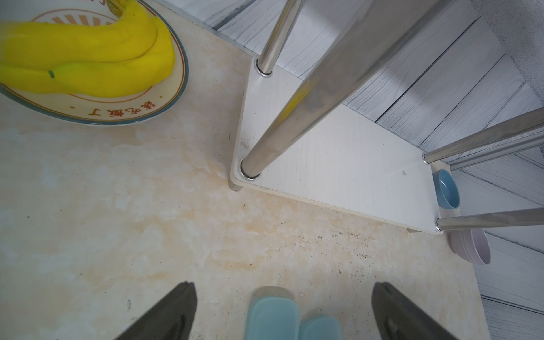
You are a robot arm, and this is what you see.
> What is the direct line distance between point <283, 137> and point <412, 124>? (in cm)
58.7
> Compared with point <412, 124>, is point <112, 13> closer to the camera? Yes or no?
yes
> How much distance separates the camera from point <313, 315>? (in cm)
29.8
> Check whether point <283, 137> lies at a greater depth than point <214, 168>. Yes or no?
no
